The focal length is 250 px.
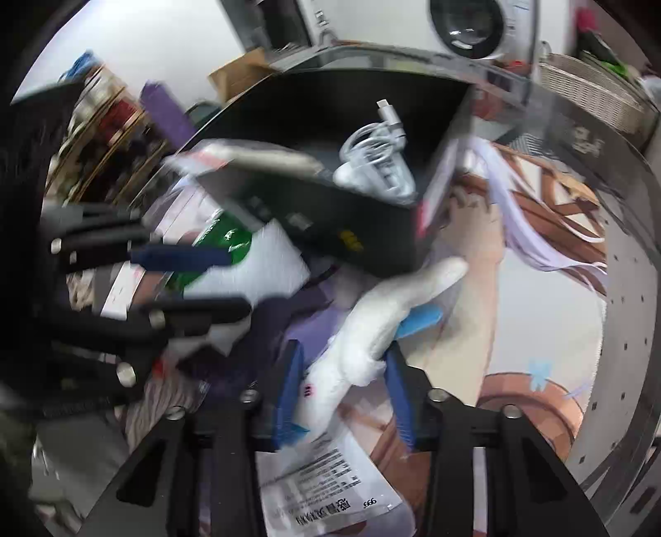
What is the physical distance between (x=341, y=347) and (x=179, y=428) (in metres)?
0.07

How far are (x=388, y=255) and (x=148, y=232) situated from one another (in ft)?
0.43

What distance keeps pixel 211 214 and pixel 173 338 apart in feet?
0.52

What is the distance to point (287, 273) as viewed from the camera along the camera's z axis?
13.0cm

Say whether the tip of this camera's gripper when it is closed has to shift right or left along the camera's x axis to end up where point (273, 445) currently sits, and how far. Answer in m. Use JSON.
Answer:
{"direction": "left", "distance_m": 0.022}

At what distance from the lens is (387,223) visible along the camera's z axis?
9.0 centimetres

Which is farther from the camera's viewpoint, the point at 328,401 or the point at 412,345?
the point at 412,345

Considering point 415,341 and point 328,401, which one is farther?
point 415,341

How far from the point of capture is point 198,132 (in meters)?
0.14

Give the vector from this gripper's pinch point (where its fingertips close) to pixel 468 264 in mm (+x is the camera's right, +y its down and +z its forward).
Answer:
(74, -50, 9)

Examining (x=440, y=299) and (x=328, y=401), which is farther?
(x=440, y=299)

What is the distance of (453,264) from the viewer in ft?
0.38

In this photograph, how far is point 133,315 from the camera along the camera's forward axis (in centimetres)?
7.7

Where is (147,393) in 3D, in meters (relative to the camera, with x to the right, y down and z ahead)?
(-0.135, 0.074, 0.126)

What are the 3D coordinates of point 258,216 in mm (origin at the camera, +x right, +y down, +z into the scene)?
(-55, -46, 154)

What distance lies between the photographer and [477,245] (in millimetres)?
141

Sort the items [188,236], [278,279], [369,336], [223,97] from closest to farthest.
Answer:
[369,336], [278,279], [188,236], [223,97]

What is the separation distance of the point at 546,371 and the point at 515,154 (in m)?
0.18

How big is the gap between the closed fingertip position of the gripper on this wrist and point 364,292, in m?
0.04

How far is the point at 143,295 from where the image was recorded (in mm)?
191

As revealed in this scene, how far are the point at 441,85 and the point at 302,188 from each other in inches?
4.59

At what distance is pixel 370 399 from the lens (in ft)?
0.40

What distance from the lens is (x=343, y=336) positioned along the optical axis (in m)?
0.11

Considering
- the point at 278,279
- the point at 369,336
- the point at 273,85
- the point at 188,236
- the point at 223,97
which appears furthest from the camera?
the point at 223,97

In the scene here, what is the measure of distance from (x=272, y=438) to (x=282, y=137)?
0.23m

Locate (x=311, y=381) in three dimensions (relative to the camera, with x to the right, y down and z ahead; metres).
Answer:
(-0.014, 0.043, 0.108)

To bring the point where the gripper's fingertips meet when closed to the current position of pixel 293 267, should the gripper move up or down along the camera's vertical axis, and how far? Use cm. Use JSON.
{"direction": "up", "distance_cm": 4.6}
